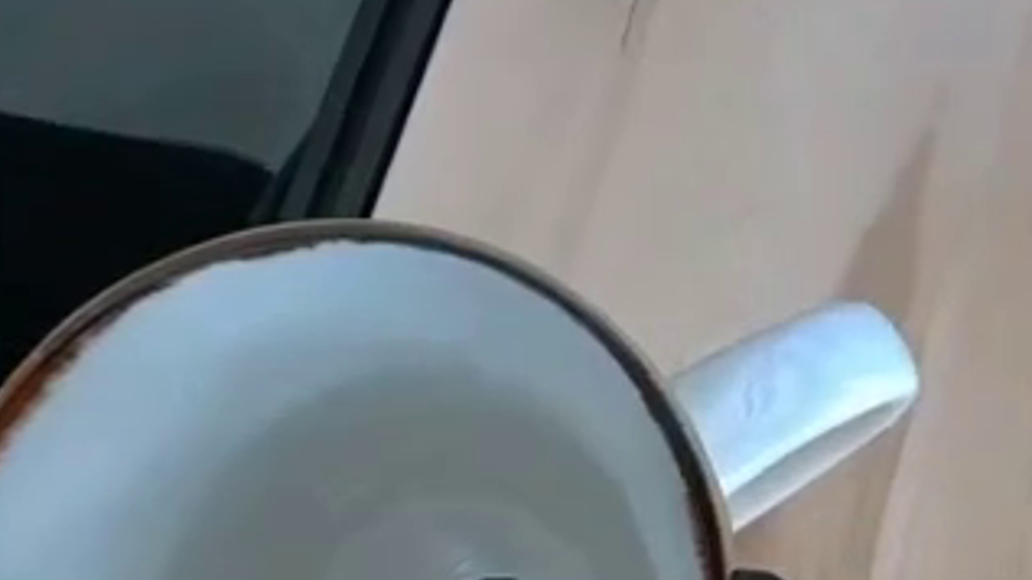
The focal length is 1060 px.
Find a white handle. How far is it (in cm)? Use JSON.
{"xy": [808, 386], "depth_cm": 13.6}
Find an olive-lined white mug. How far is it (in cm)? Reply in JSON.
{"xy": [340, 421], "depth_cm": 13.6}
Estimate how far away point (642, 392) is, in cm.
11.7
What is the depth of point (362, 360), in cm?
13.2
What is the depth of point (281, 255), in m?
0.12
